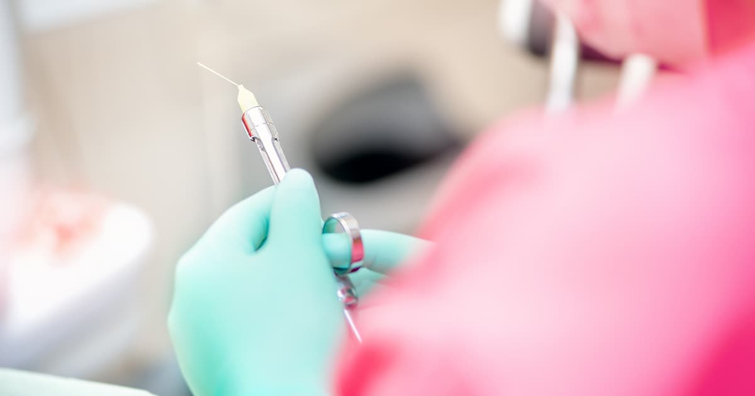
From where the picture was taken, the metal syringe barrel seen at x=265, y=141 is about 0.462 m away.
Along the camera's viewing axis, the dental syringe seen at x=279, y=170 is 0.475 m out.
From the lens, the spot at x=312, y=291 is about 0.444 m away.
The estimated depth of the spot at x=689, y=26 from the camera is 0.453 m.
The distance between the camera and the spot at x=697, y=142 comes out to 0.353 m.
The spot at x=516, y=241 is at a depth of 0.358 m.
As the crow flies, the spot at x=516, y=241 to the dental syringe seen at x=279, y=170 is 0.158 m.
